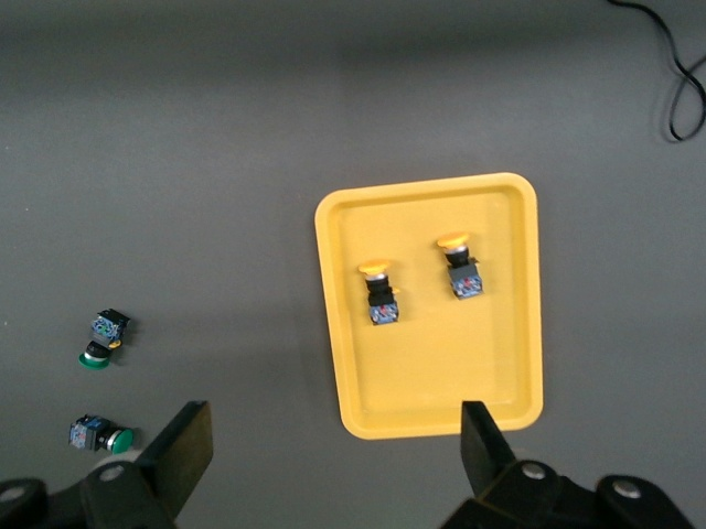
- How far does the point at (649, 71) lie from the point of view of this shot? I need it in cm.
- 49.4 cm
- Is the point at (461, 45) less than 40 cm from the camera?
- No
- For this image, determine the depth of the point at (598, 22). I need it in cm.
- 48.7 cm
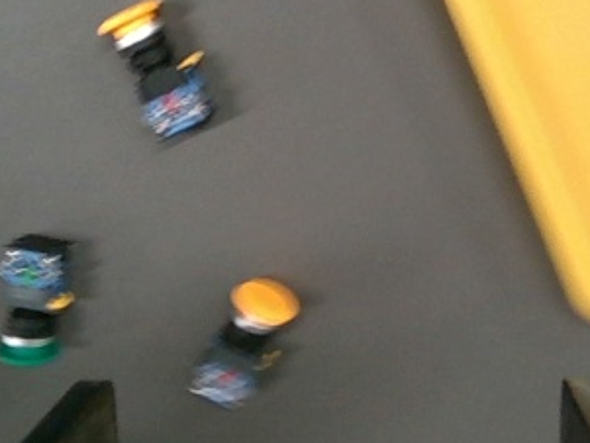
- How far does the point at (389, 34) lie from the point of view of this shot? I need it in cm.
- 45.4 cm
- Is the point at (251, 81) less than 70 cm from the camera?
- Yes
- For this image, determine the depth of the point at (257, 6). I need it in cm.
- 45.9 cm
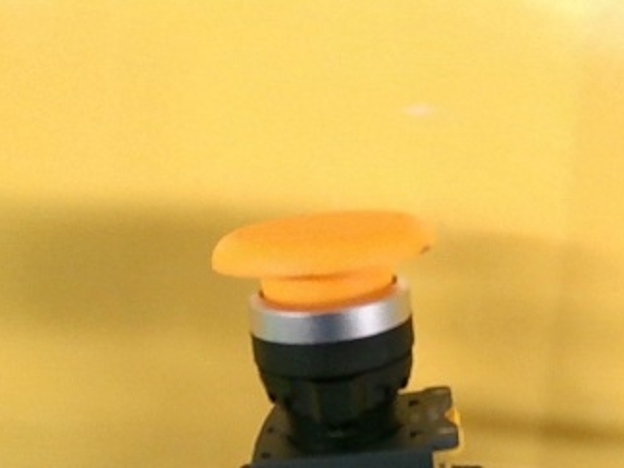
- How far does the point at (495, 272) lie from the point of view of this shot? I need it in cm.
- 18.5 cm
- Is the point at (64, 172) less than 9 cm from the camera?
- No
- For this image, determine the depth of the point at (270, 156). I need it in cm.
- 18.8 cm
